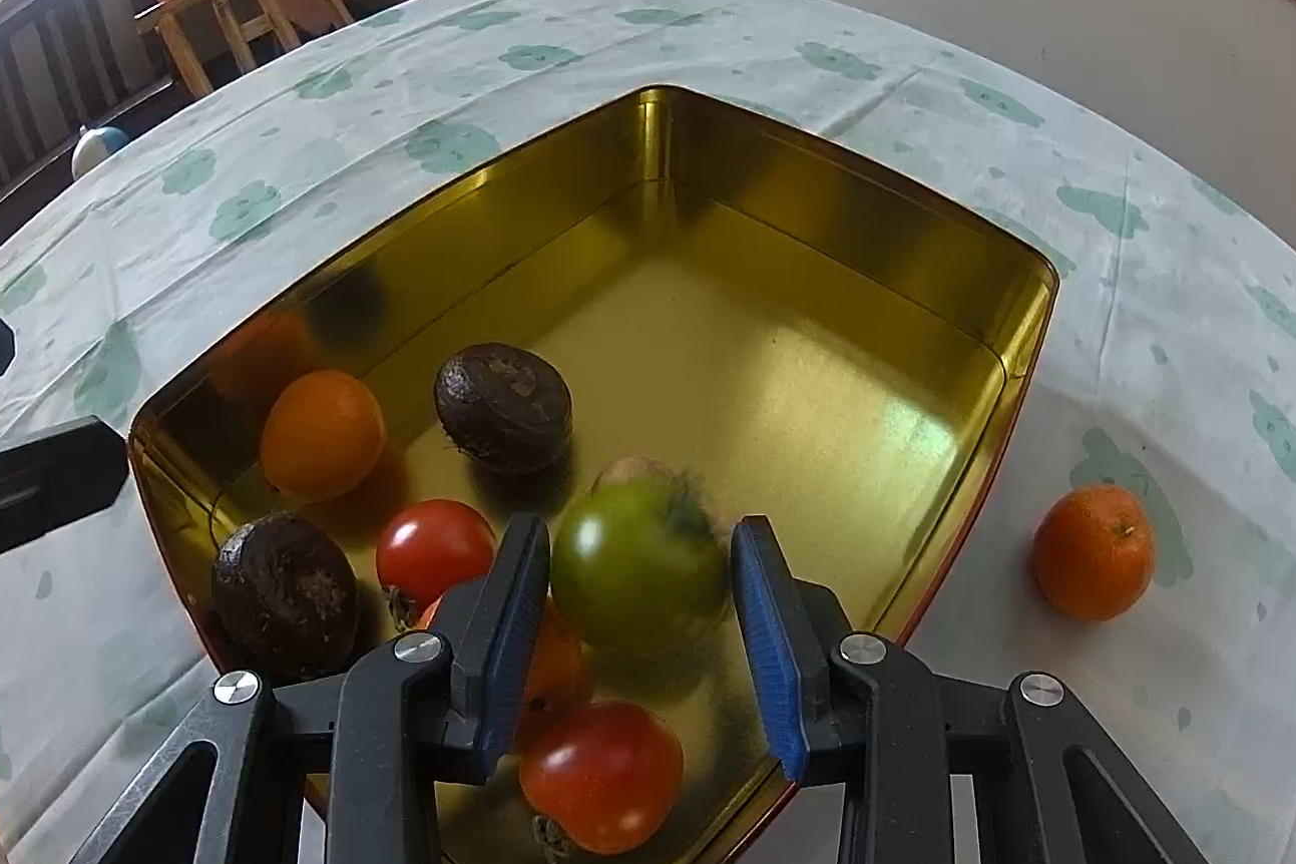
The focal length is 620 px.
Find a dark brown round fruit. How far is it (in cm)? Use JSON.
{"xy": [502, 403], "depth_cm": 16.0}
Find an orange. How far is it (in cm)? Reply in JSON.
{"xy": [1093, 557], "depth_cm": 12.4}
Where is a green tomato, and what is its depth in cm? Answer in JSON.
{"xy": [635, 557], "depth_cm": 9.6}
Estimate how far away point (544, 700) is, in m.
0.115
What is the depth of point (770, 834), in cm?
11.2
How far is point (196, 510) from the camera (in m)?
0.151
